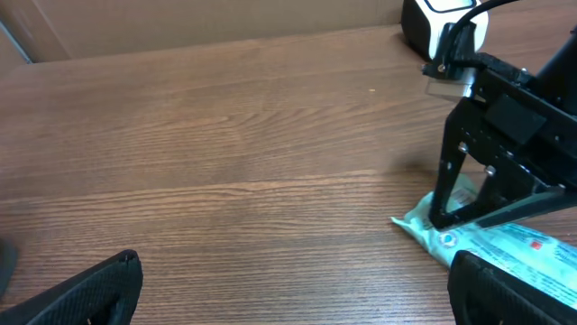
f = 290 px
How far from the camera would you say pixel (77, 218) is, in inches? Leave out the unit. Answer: 11.6
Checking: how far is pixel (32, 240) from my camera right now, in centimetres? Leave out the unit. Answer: 28.2
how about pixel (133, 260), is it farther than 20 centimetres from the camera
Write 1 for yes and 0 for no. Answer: 0
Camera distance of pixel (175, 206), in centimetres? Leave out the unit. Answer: 29.5
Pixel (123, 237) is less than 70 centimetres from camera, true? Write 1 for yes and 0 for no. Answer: 1
